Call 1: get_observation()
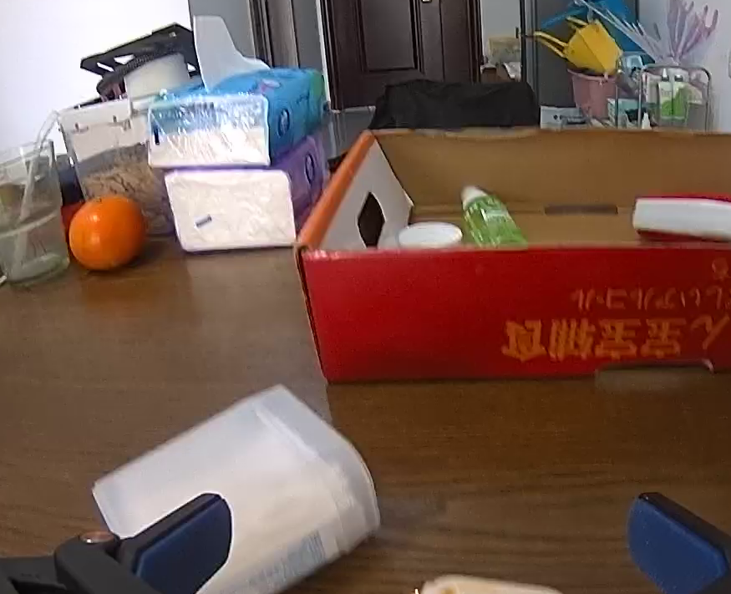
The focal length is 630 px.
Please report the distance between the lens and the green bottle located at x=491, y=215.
39.0 centimetres

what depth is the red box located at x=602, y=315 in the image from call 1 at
26.3 centimetres

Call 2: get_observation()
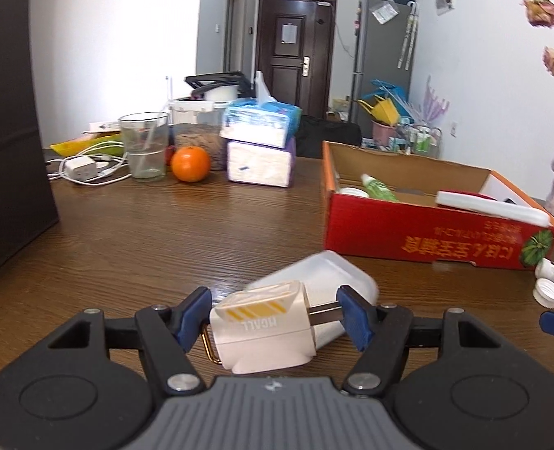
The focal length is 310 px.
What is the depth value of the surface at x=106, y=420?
4.3 centimetres

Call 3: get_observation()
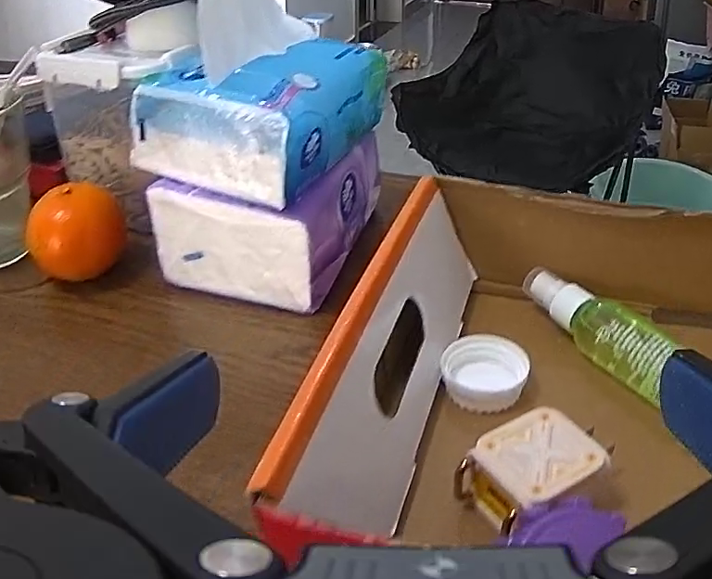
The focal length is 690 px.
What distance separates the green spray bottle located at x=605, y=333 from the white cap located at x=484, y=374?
6.3 centimetres

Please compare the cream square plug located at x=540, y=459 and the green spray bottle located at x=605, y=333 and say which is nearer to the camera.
the cream square plug

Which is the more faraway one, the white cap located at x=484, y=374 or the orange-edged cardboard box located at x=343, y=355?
the white cap

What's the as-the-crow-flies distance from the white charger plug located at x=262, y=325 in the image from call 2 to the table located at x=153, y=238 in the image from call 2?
25.1 centimetres

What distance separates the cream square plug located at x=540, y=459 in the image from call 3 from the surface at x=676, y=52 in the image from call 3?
273.3 centimetres

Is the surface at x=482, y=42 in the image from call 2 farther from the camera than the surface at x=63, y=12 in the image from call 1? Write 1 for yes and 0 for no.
0

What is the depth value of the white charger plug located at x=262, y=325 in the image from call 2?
12.3 centimetres

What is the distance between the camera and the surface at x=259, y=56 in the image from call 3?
36.9 centimetres

